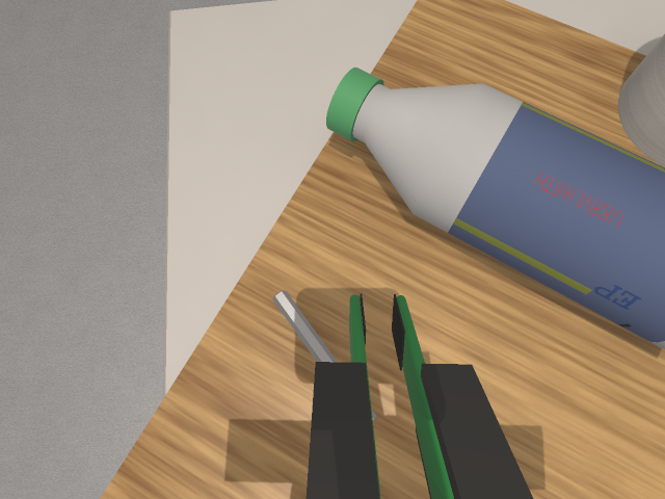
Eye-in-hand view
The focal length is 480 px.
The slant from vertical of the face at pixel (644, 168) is 64 degrees.
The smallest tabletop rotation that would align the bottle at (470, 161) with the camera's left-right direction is 32 degrees.
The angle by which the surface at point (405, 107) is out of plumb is 62 degrees.
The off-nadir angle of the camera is 18 degrees.
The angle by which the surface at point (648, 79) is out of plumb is 1 degree.
